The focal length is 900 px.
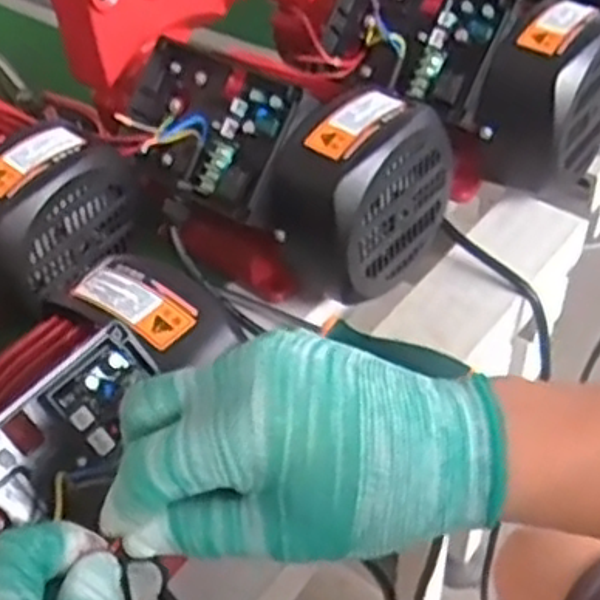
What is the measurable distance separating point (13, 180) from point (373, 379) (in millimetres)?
281

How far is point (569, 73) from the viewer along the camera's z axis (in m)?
0.59

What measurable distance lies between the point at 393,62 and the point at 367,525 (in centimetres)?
39.0

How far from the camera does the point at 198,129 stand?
55.0cm

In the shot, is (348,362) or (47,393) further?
(47,393)

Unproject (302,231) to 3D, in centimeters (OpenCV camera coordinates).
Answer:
(0.1, -4.1, 54.7)

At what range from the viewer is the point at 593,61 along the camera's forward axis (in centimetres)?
60.0

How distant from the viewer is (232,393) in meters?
0.32

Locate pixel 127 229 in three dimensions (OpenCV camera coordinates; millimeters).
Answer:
(-113, -46, 588)

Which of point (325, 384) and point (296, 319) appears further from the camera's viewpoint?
point (296, 319)

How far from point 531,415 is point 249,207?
0.24 meters

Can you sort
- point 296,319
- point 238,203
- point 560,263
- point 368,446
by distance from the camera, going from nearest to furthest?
1. point 368,446
2. point 238,203
3. point 296,319
4. point 560,263

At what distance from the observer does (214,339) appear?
0.44m

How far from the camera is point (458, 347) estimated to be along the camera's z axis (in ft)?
1.91

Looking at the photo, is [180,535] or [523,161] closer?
[180,535]

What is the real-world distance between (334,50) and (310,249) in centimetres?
17.8

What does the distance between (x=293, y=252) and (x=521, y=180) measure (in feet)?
0.60

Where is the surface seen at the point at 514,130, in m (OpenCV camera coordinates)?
(0.141, -0.112, 0.611)

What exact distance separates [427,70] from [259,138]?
149 mm

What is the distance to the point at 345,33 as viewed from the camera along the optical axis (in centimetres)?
65.2

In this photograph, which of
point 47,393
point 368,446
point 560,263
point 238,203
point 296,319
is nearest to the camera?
point 368,446

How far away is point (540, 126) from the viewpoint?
0.60 m

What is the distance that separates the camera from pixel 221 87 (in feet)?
1.90
